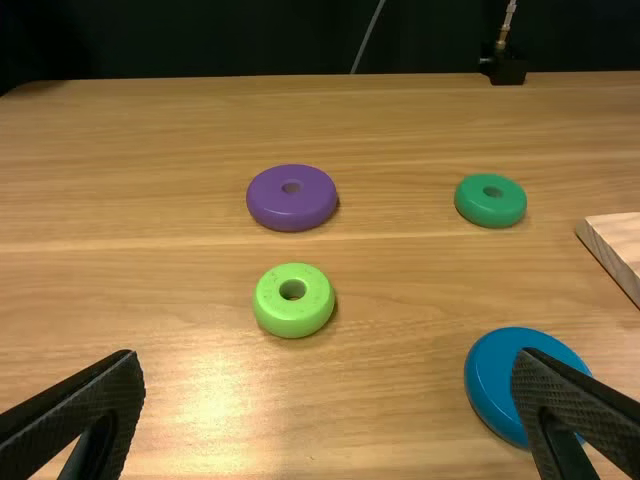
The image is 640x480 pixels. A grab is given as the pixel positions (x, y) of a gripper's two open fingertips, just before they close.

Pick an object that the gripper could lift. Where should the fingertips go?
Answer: [[239, 205], [344, 198]]

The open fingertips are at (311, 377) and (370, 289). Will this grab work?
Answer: No

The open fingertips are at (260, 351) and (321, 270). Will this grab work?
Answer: Yes

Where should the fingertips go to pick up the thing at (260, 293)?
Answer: [[238, 312], [348, 301]]

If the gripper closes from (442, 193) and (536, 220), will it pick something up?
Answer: Yes

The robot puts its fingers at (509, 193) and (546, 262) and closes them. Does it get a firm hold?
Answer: No

